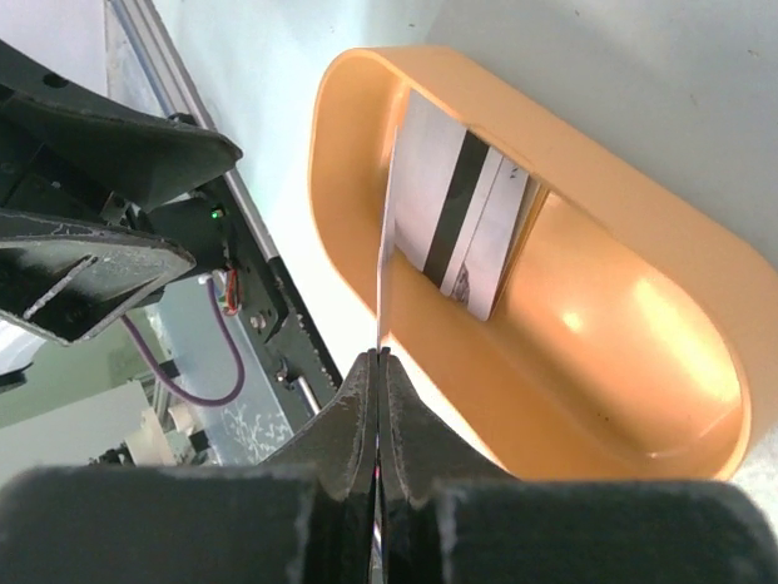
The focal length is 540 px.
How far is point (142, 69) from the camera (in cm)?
52.3
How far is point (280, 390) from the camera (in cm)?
47.9
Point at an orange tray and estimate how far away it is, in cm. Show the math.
Position in the image: (620, 376)
Endpoints: (450, 401), (613, 156)
Apparent size = √((613 − 450)² + (401 − 156)²) = 294 px
Physical size ≈ 10.3 cm
Distance from the camera = focal length × physical size ÷ apparent size = 540 × 10.3 ÷ 294 = 18.9 cm
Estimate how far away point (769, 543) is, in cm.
3.1
